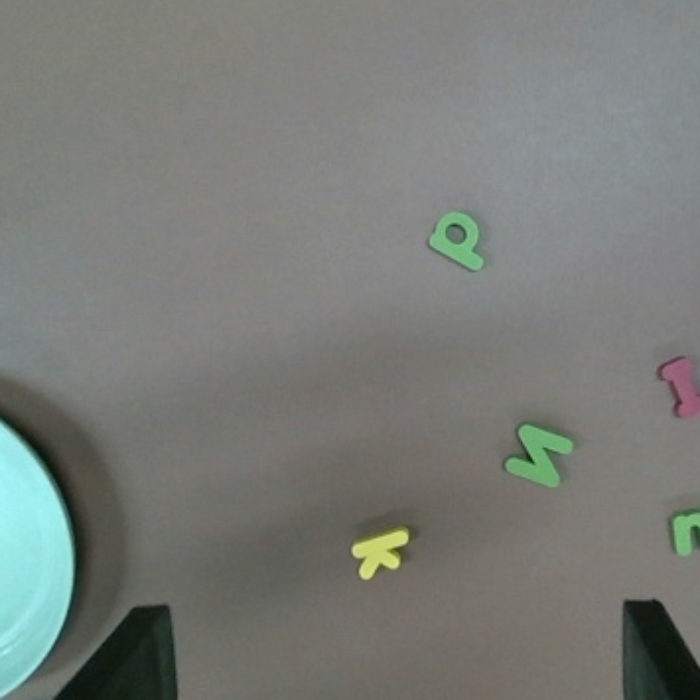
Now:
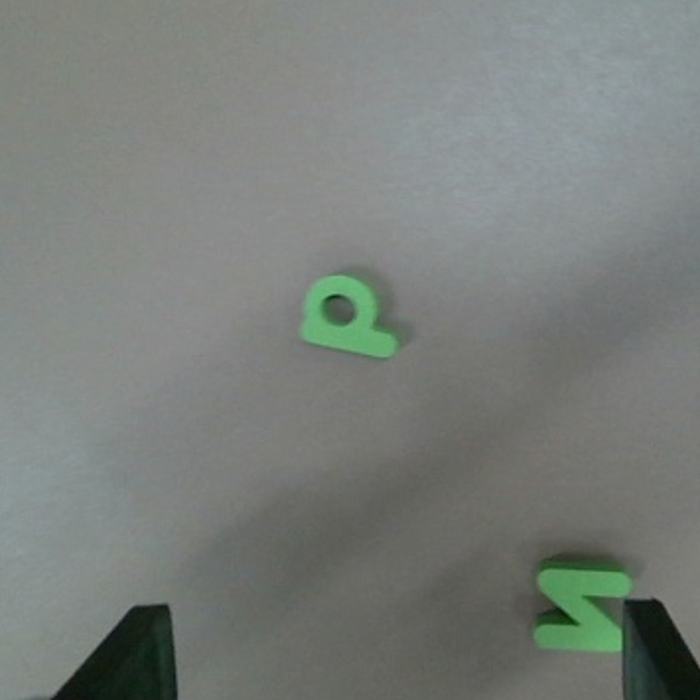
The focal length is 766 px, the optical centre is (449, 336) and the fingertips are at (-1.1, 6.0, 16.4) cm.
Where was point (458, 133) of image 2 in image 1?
[556, 154]
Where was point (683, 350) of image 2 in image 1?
[644, 320]
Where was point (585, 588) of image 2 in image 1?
[545, 443]
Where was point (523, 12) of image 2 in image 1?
[615, 99]
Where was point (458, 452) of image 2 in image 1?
[496, 341]
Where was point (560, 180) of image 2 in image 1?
[606, 200]
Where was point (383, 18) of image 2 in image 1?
[534, 75]
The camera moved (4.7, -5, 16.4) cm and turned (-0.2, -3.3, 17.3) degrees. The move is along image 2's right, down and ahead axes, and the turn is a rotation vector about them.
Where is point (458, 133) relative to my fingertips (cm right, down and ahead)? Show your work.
Match in image 1: (556, 154)
Lens distortion: small
With the camera's turn undone = (556, 154) rotated by (0.2, 3.3, -17.3) degrees = (541, 119)
Disparity in x = 541 - 458 = 83 px
Pixels from centre = 541 - 449 = 92 px
Depth = (focal length · move right - pixels from centre · move ahead) / disparity = (766 · 4.7 - 92 · 16.4) / 83 = (3600.2 - 1508.8) / 83 = 2091.4 / 83 = 25.2 cm
Right of the camera = (x - centre x) · depth / focal length = (458 - 449) · 25.2 / 766 = 0.3 cm
Down from the camera = (y - centre y) · depth / focal length = (133 - 336) · 25.2 / 766 = -6.7 cm
From the fingertips = (right, down, depth) - fingertips = (0.3, -6.7, 25.2) - (-1.1, 6.0, 16.4) = (1.4, -12.7, 8.8) cm
If I closed now, would that point be between the fingertips? no
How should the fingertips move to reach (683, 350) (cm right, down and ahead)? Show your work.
Match in image 1: (644, 320)
Lens distortion: small
With the camera's turn undone = (644, 320) rotated by (0.2, 3.3, -17.3) degrees = (677, 252)
Disparity in y = 252 - 350 = -98 px
Pixels from centre = 252 - 336 = -84 px
Depth = (focal length · move down - pixels from centre · move ahead) / disparity = (766 · (-5) - (-84) · 16.4) / (-98) = (-3830 - (-1377.6)) / (-98) = -2452.4 / (-98) = 25.0 cm
Right of the camera = (x - centre x) · depth / focal length = (683 - 449) · 25.0 / 766 = 7.6 cm
Down from the camera = (y - centre y) · depth / focal length = (350 - 336) · 25.0 / 766 = 0.5 cm
From the fingertips = (right, down, depth) - fingertips = (7.6, 0.5, 25.0) - (-1.1, 6.0, 16.4) = (8.7, -5.5, 8.6) cm
If I closed now, would that point be between the fingertips? no
